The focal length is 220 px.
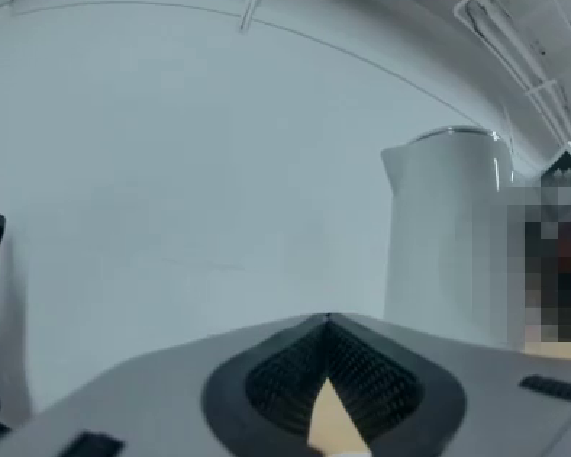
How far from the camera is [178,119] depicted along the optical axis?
70.5 cm

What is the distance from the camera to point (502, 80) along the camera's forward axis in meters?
1.594

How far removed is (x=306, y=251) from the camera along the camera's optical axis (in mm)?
779

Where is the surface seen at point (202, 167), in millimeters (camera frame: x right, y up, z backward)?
(-284, 199, -715)

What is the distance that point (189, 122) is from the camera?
28.08 inches

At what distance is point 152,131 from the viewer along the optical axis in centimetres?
68.0

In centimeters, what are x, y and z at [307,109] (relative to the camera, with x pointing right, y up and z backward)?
(8.1, 49.4, -83.3)

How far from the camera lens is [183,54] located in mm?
721

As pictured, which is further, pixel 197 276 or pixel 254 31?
pixel 254 31

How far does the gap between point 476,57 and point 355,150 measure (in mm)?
2430

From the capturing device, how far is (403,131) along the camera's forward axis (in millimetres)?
966

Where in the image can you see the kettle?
(448,229)

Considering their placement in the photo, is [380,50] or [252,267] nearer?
[252,267]

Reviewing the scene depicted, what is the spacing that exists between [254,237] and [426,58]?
1754mm

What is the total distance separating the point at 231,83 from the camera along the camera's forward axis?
76.2 centimetres

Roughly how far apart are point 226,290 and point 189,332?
0.181m

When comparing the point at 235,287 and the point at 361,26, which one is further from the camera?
the point at 361,26

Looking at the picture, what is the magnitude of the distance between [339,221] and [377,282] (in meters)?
0.304
